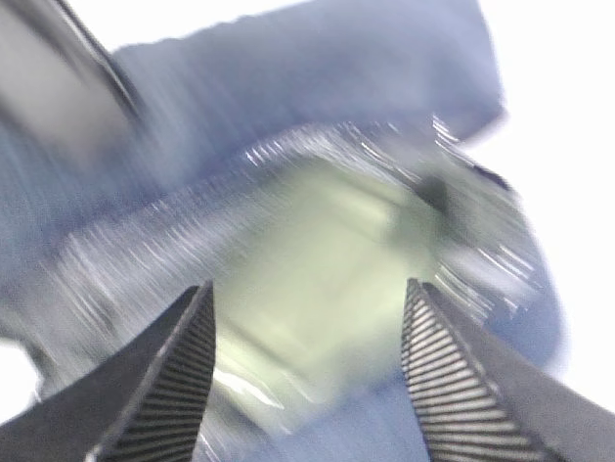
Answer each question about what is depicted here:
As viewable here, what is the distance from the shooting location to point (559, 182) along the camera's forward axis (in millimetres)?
328

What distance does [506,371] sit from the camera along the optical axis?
0.261 ft

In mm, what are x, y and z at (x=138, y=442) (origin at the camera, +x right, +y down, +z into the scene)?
(-25, 31, 72)

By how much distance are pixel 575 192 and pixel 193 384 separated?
30.5 cm

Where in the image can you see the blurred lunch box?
[329,261]

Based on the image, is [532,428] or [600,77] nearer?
[532,428]

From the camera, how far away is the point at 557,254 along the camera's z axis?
0.303 meters

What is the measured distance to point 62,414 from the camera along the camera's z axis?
0.069m

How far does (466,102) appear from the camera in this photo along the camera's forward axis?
0.375 m

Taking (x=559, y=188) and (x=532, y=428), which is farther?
(x=559, y=188)

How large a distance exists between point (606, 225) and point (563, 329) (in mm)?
78

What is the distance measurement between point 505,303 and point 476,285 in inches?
0.76

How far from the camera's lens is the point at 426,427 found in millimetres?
104

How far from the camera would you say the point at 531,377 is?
78mm

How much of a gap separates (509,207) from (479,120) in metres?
0.080

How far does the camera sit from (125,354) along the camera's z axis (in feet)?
0.282

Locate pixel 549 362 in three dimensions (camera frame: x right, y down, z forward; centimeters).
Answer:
(13.6, 7.4, 27.4)
